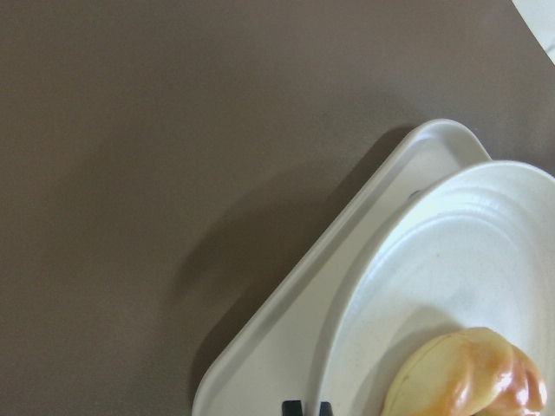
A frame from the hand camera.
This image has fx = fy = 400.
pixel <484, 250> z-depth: 8.8 in
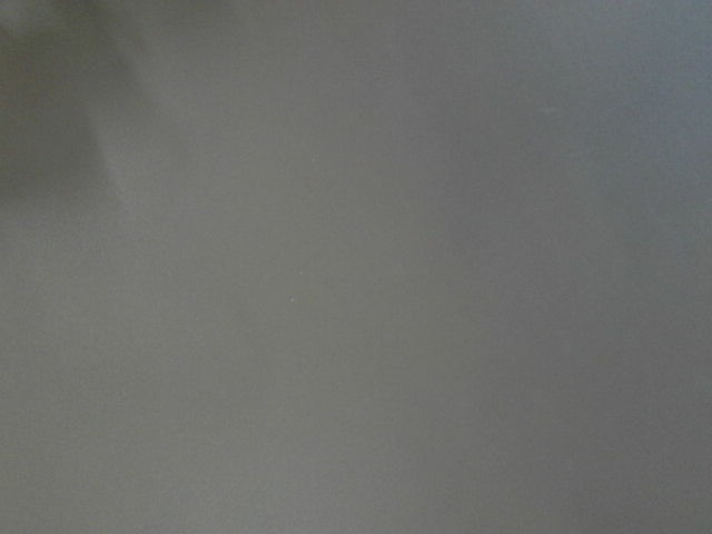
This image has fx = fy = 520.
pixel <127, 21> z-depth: 12.6 in
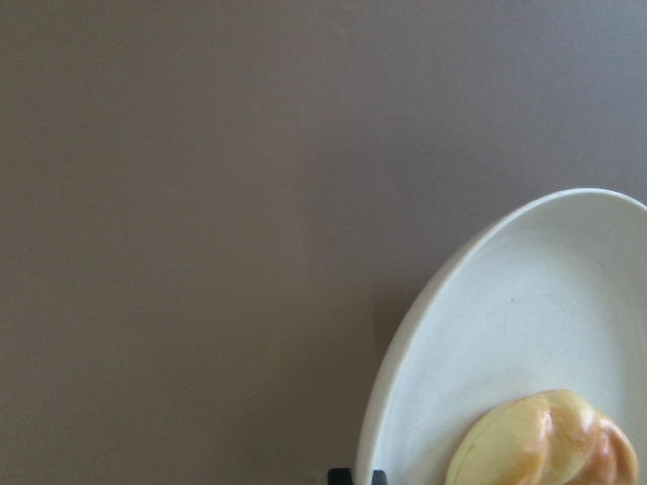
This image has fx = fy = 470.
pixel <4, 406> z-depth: 6.2 in
